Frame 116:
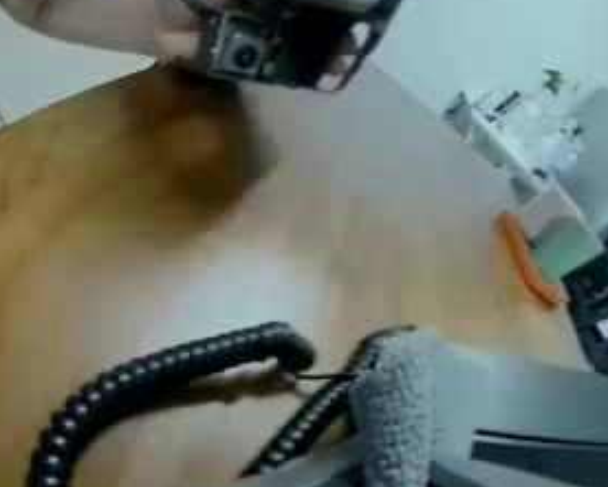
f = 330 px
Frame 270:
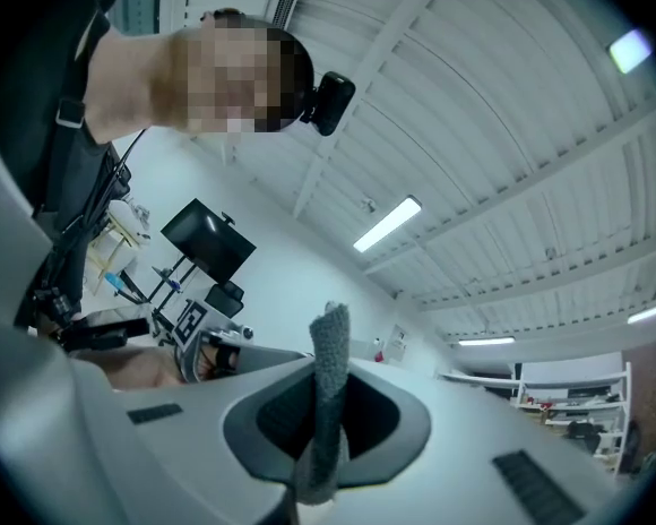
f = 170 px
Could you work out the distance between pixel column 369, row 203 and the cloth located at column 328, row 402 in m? 2.118
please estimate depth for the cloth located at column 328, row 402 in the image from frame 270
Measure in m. 0.073
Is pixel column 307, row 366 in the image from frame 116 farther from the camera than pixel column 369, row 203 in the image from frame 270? no
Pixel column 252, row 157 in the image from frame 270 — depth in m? 2.715
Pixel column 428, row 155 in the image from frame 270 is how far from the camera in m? 1.498
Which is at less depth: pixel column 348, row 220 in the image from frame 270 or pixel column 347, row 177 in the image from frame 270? pixel column 347, row 177 in the image from frame 270
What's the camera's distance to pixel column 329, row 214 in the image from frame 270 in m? 2.951
